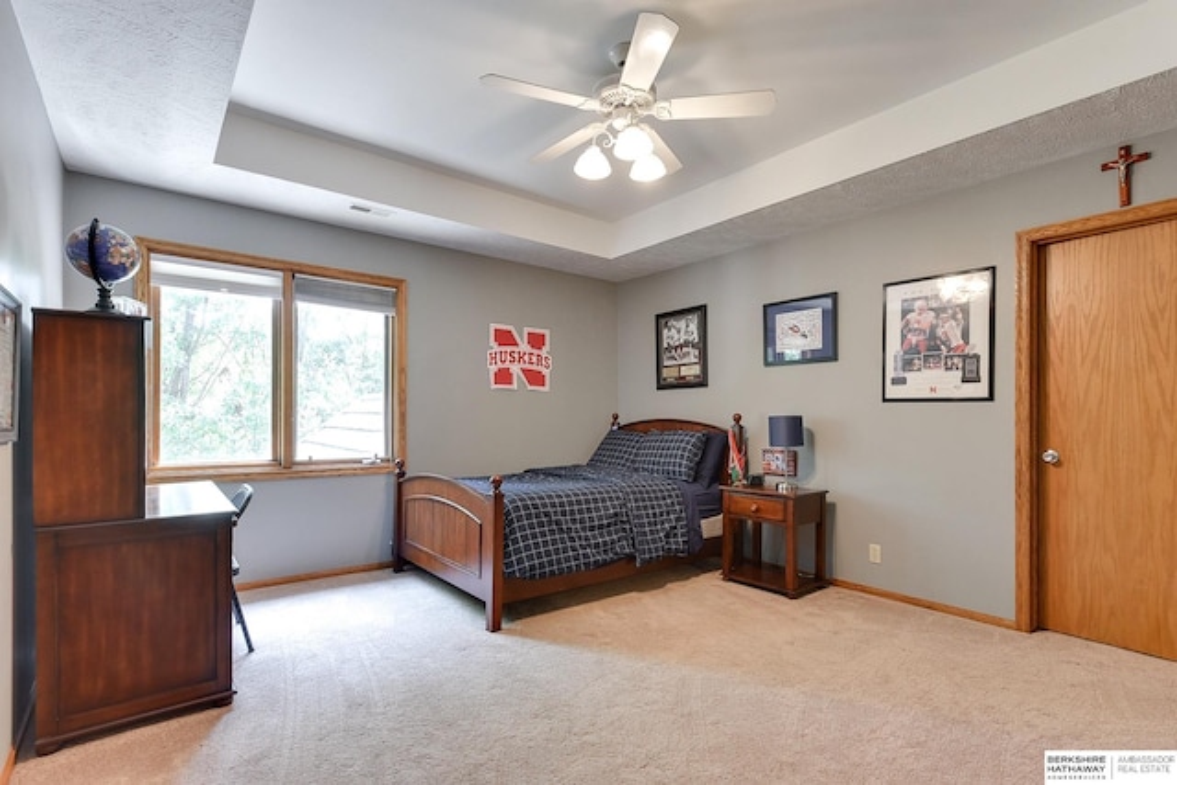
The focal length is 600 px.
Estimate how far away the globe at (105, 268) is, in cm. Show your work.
Edge pixels: (72, 230), (116, 310)
Actual size ≈ 33.7 cm
Size in pixels = √((116 − 72)² + (310 − 230)²) = 91 px
Distance from the camera = focal length × actual size ÷ size in pixels = 600 × 33.7 ÷ 91 = 222.2 cm
